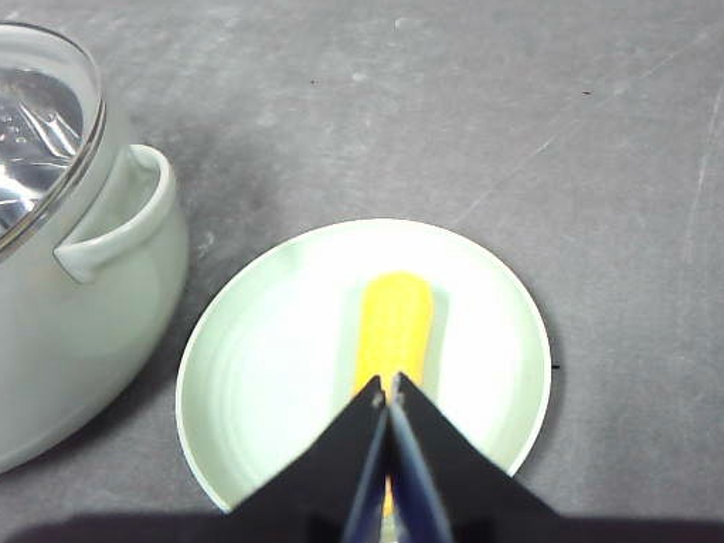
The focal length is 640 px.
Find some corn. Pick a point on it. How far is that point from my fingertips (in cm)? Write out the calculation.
Where the fingertips would meet: pixel (389, 390), depth ~ 13.4 cm
Corn: pixel (398, 319), depth ~ 34.0 cm
Forward = object depth - fingertip depth = 34.0 - 13.4 = 20.6 cm
Right of the fingertips ~ 0.5 cm
Down from the fingertips ~ 0.2 cm
Distance = sqrt(forward**2 + right**2 + down**2) = sqrt(20.6**2 + 0.5**2 + 0.2**2) = 20.6 cm
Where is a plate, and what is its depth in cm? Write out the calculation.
Position in the image: (264, 353)
Edge pixels: (178, 378), (545, 334)
Size in the image = sqrt((545 - 178)**2 + (378 - 334)**2) = 370 px
Physical size ~ 20.0 cm
Depth = focal length * physical size / size in the image = 640 * 20.0 / 370 = 34.6 cm
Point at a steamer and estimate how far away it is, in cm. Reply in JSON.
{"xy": [24, 328], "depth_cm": 28.1}
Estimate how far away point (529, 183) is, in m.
0.445
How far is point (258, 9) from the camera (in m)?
0.635
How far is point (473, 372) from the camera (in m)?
0.355
